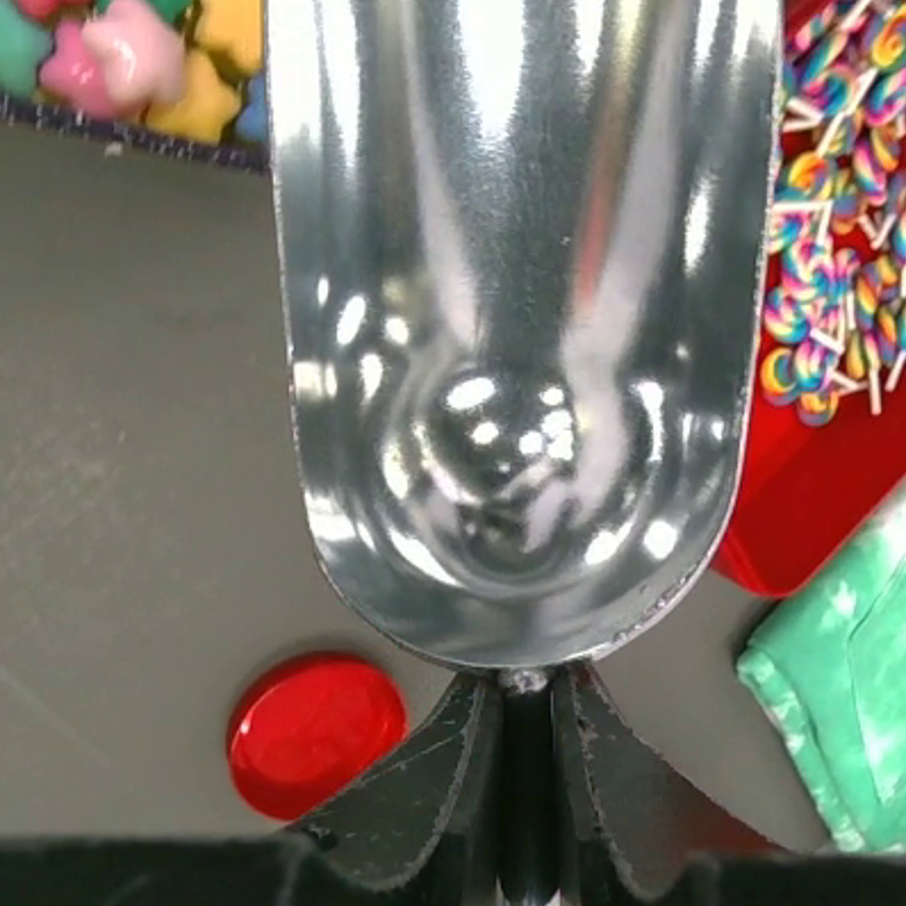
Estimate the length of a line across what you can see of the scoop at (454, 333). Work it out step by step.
Physical size ≈ 5.9 cm
Opposite edges: (287, 333), (754, 333)
Size in the image = 754 − 287 = 467 px
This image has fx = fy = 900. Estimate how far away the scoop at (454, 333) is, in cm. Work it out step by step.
Distance from the camera = focal length × physical size ÷ size in the image = 900 × 5.9 ÷ 467 = 11.4 cm
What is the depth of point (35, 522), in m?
0.26
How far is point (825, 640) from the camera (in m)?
0.43
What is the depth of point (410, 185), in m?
0.11
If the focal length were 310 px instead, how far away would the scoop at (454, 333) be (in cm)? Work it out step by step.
Distance from the camera = focal length × physical size ÷ size in the image = 310 × 5.9 ÷ 467 = 3.9 cm
